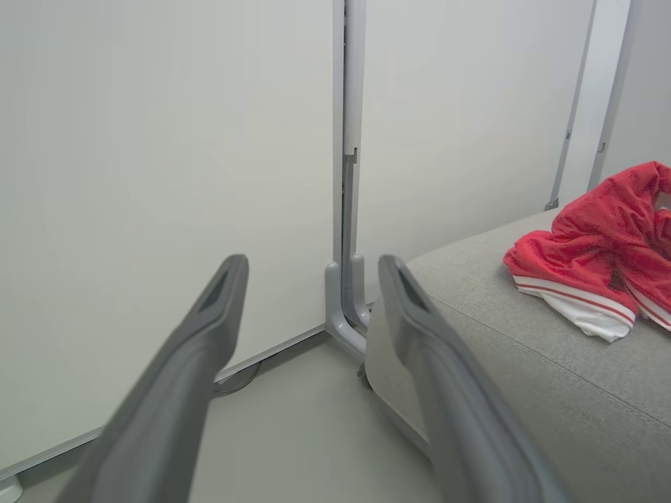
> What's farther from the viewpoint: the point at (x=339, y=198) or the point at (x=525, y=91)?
The point at (x=525, y=91).
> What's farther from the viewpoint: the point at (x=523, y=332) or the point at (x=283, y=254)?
The point at (x=283, y=254).
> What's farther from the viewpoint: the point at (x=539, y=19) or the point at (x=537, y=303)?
The point at (x=539, y=19).
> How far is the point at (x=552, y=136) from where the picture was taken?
~1284 mm.
